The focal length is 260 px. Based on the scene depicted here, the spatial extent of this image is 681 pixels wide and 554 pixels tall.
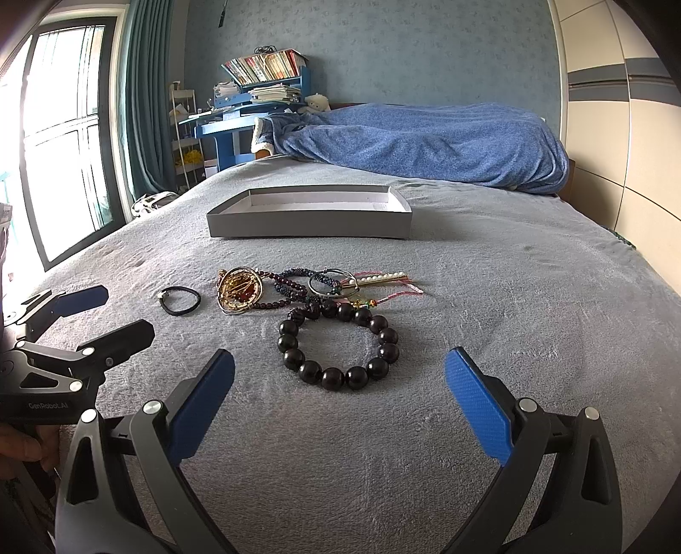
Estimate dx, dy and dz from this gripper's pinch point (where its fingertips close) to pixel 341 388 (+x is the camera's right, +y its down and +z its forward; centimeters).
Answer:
(0.2, 2.9, 2.0)

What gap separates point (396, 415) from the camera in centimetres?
13.1

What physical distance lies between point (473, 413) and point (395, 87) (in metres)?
1.934

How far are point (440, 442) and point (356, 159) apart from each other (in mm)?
1047

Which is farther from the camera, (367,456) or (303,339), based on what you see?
(303,339)

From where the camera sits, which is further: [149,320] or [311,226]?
[311,226]

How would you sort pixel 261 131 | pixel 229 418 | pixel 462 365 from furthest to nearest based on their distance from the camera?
1. pixel 261 131
2. pixel 229 418
3. pixel 462 365

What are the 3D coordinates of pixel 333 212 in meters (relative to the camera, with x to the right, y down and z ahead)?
(-0.005, -0.087, 0.328)

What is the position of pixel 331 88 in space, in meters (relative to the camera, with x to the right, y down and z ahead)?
(-0.042, -1.362, 1.507)

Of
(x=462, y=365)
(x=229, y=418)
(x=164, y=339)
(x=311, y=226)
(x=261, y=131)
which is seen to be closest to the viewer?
(x=462, y=365)

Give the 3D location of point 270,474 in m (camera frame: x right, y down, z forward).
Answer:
(-0.033, 0.095, 0.099)

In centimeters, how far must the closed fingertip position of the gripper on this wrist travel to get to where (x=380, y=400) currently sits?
4.3

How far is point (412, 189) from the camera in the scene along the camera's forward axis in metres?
0.616

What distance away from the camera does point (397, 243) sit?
0.336 metres

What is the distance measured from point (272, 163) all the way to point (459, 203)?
2.340 feet

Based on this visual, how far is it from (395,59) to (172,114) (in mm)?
1805

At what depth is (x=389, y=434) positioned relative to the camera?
0.394 feet

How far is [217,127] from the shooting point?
1.424 m

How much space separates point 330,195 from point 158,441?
49.9cm

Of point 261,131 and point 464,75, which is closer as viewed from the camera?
point 261,131

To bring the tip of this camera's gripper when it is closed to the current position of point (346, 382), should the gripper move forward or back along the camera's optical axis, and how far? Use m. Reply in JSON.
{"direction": "forward", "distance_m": 0.021}

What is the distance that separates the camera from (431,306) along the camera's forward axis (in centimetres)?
22.0

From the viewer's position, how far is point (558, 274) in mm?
263

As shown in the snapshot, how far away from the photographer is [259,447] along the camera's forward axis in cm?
11.2

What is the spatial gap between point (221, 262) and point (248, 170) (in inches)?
24.63

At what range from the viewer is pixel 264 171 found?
0.841m

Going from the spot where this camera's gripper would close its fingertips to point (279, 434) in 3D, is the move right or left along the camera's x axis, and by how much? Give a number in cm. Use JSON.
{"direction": "left", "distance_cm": 3.2}
